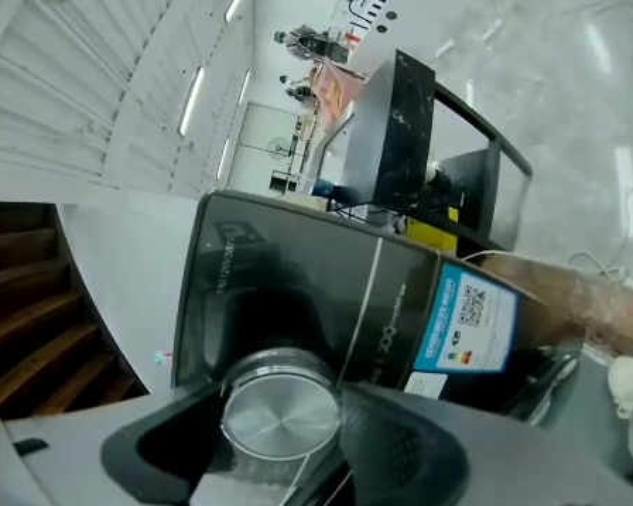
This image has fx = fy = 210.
pixel of the dial = x=280, y=414
